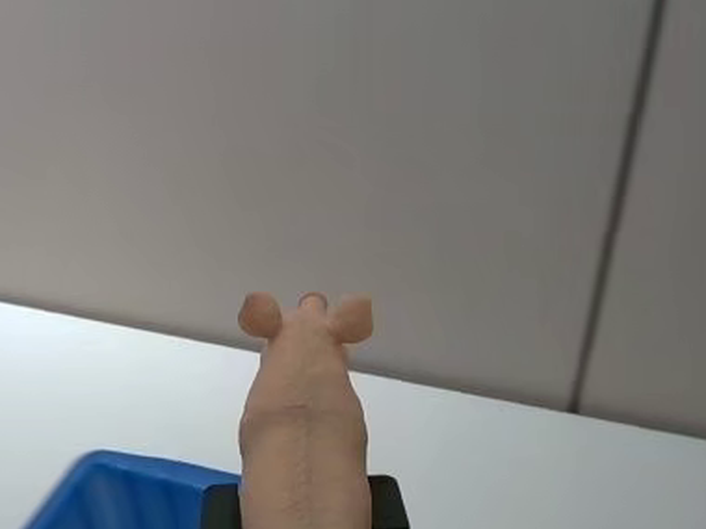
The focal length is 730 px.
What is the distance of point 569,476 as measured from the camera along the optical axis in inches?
17.85

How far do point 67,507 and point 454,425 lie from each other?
0.839 ft

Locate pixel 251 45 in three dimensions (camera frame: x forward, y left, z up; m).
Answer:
(0.454, 0.063, 0.134)

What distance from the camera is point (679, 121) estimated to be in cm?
40.1

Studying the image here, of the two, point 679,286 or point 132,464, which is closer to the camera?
point 132,464

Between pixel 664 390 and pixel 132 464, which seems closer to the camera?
pixel 132 464

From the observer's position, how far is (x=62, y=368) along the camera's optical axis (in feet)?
1.789

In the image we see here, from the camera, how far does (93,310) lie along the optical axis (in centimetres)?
61.0

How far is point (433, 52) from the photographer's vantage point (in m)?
0.422

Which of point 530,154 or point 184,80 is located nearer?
point 530,154

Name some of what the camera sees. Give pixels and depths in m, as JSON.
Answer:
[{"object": "pig doll", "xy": [301, 453], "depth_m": 0.154}]

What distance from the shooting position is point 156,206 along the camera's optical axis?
1.765 ft

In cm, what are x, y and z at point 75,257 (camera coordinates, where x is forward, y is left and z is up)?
(58.9, 23.0, 0.6)

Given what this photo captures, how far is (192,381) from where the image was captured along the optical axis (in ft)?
1.768

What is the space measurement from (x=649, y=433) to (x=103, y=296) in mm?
426

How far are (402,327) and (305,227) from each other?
98 millimetres

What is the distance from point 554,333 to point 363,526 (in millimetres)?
359

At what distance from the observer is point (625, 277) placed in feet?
1.479
